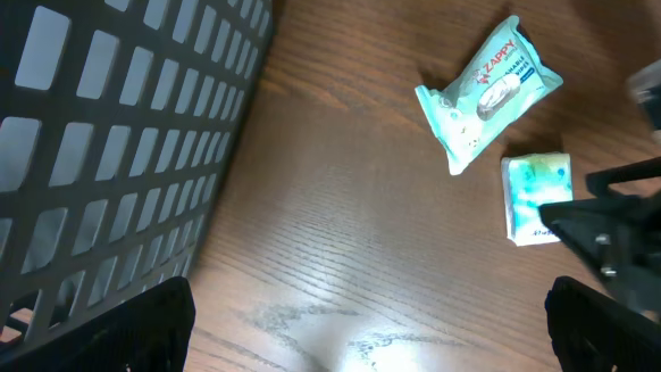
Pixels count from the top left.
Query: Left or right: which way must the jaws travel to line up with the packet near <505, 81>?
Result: right
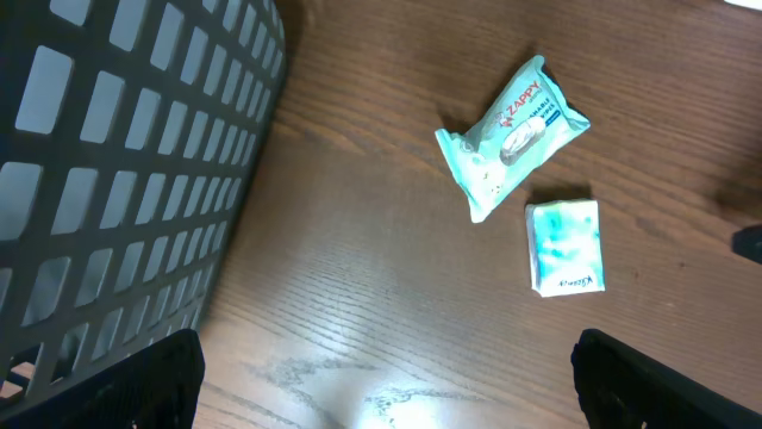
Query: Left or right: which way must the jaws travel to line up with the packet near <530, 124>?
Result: right
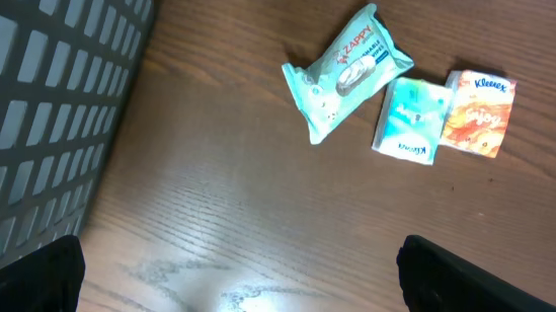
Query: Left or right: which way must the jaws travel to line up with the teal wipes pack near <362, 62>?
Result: right
